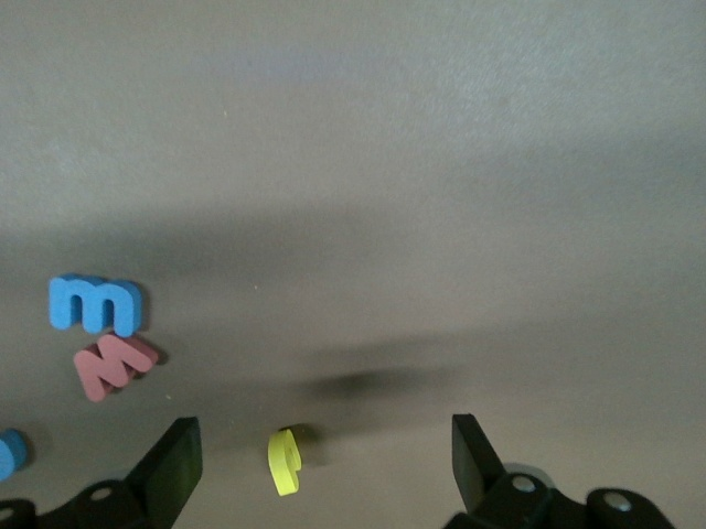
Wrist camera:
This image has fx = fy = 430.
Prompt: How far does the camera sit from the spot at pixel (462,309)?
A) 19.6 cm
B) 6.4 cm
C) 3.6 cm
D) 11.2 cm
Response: A

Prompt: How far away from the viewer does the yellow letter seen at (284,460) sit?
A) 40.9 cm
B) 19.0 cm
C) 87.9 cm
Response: B

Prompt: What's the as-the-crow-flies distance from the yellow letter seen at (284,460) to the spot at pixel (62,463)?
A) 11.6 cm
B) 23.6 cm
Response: A

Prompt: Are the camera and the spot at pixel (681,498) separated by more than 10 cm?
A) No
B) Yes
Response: B

